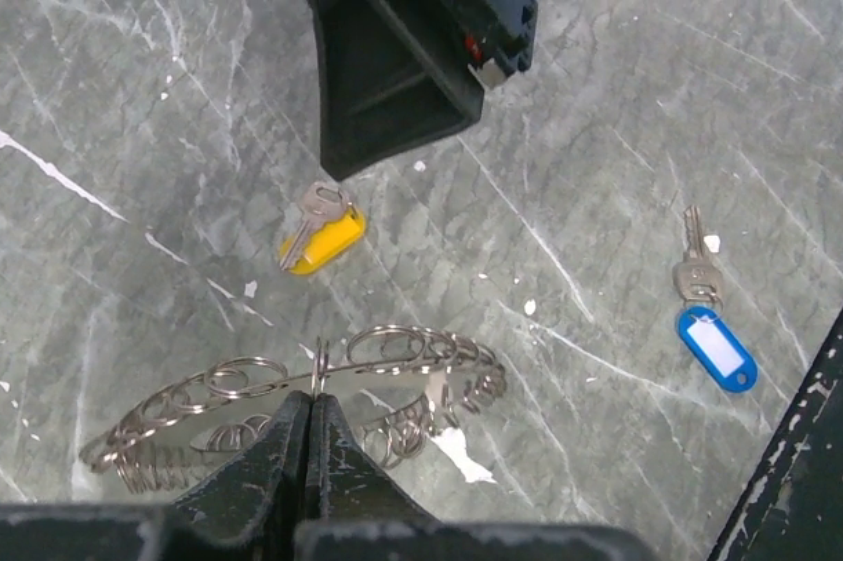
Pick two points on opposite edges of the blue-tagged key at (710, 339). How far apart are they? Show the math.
Actual span ≈ 5.0 cm
Edge pixels: (685, 309), (749, 388)
Span in the image = sqrt((749 - 685)^2 + (388 - 309)^2) = 102 px
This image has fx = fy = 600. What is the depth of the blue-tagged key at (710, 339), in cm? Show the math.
Distance from the camera = focal length * actual span / span in the image = 600 * 5.0 / 102 = 29.4 cm
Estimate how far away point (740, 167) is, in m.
0.32
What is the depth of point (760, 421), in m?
0.29
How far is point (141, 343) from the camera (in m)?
0.29
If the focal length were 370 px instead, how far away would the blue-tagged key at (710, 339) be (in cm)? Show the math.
Distance from the camera = focal length * actual span / span in the image = 370 * 5.0 / 102 = 18.1 cm
